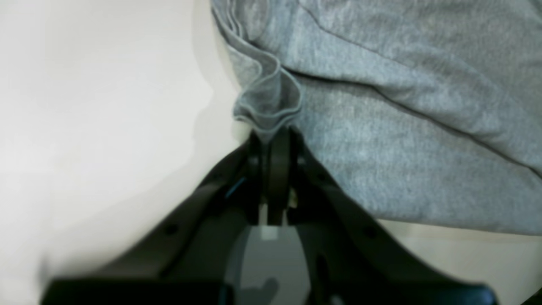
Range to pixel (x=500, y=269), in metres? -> Approximately 0.255 metres.
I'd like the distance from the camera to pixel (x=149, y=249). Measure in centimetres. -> Around 5.6 centimetres.
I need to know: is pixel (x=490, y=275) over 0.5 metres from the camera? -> No
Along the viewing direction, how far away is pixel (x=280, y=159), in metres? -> About 0.095 metres.
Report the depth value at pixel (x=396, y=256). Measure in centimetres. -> Roughly 5.7 centimetres.
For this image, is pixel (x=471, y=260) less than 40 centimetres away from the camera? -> Yes
